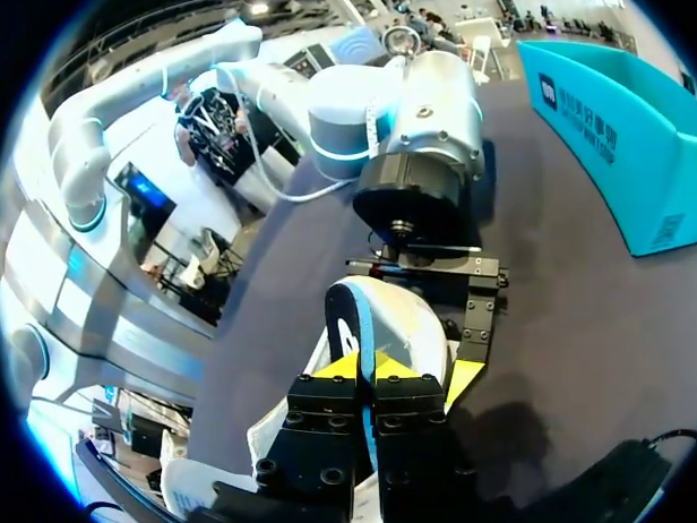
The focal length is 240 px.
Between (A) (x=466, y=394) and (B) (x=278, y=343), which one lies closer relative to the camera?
(A) (x=466, y=394)

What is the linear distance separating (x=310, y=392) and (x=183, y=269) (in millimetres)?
2712

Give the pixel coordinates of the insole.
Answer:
[354,315]

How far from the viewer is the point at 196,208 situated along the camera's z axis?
8.029 ft

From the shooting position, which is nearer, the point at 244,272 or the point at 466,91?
the point at 466,91

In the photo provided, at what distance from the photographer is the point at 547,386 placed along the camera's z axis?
0.115 meters

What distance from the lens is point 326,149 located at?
0.288 m

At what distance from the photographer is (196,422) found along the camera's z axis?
30.0 centimetres

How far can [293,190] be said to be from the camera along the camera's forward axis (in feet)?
1.873

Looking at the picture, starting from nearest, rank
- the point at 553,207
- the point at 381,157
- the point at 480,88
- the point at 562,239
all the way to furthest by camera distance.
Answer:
the point at 381,157, the point at 562,239, the point at 553,207, the point at 480,88

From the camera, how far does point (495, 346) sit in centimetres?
16.0

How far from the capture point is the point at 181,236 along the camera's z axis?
2290 mm

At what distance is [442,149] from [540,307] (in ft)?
0.523

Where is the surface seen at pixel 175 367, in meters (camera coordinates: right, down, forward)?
(-0.515, 0.303, 0.513)

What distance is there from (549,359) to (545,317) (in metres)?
0.037

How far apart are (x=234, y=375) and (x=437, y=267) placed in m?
0.334

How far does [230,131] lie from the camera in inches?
47.36

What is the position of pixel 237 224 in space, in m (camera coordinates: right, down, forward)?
(-1.522, -0.499, 2.973)
